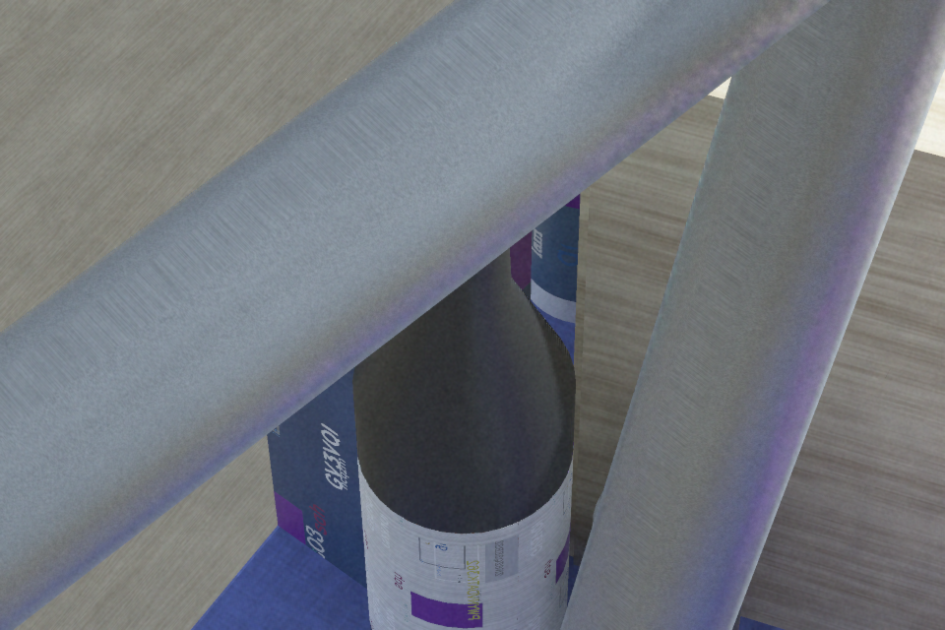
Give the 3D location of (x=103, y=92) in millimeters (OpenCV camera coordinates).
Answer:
(-332, -201, 2338)

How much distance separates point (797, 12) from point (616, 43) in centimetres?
4.8

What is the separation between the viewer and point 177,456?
49.6 cm

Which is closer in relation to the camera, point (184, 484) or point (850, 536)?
point (184, 484)

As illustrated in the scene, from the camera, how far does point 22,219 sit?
224.7 cm

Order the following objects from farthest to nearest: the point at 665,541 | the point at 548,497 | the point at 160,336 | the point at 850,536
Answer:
the point at 850,536 → the point at 548,497 → the point at 665,541 → the point at 160,336

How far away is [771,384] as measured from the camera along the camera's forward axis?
26.31 inches

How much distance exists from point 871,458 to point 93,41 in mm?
1559

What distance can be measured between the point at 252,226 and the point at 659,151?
358 mm

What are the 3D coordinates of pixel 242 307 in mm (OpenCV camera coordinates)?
(-44, -1, 496)

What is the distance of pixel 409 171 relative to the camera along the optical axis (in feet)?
1.666

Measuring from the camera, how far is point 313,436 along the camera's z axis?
0.987 m

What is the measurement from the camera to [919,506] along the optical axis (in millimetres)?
939

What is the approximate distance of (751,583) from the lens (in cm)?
101.8

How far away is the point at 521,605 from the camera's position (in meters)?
0.934

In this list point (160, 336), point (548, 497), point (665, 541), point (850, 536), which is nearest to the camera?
point (160, 336)

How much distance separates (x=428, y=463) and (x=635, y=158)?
121 mm

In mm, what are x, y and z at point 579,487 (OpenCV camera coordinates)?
(42, 67, 1010)

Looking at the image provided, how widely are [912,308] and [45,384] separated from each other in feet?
1.421

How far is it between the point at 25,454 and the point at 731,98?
222 millimetres

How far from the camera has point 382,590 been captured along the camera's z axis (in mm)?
945

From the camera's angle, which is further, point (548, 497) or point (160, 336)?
point (548, 497)
